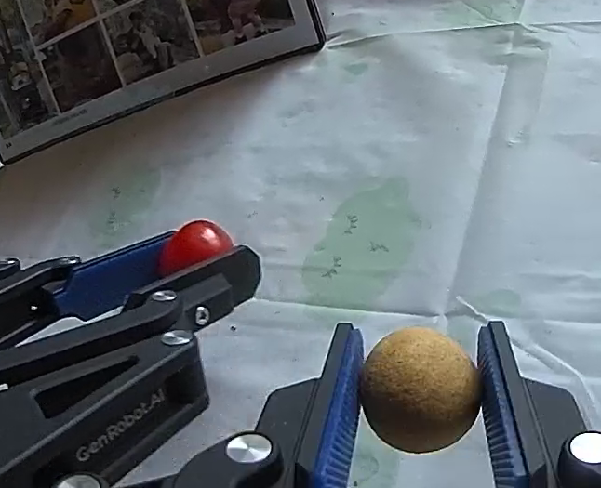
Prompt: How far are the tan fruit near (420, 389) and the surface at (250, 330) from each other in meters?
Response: Around 0.121 m.

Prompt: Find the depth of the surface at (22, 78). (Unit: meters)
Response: 0.403 m.

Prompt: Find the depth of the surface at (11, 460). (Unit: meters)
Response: I'd estimate 0.088 m.

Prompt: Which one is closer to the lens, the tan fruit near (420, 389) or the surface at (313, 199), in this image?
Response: The tan fruit near (420, 389), it seems.

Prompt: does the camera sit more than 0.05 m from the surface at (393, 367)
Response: yes

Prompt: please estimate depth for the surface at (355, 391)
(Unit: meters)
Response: Maybe 0.110 m.

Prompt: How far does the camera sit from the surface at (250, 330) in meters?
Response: About 0.220 m.

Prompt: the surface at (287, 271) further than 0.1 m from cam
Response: yes

